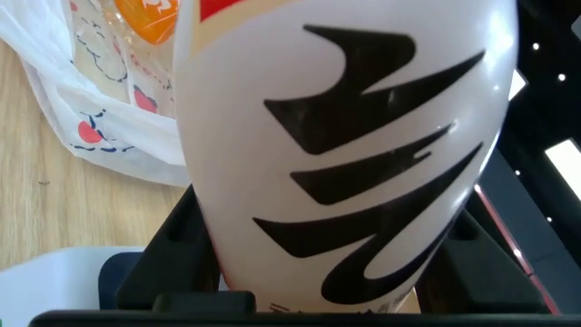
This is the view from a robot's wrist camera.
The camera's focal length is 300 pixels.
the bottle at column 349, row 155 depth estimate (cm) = 5.4
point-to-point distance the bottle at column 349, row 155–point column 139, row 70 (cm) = 32.1
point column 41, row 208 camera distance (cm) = 16.1
